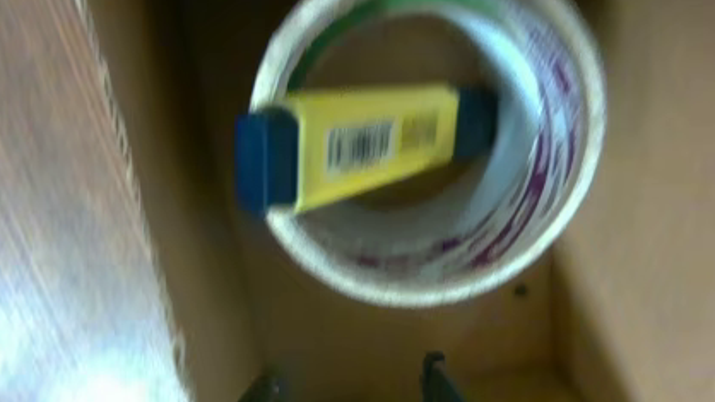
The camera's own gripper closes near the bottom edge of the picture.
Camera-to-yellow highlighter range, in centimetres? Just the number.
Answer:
14.0
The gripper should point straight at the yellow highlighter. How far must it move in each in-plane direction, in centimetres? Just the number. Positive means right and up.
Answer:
[-0.1, 2.4]
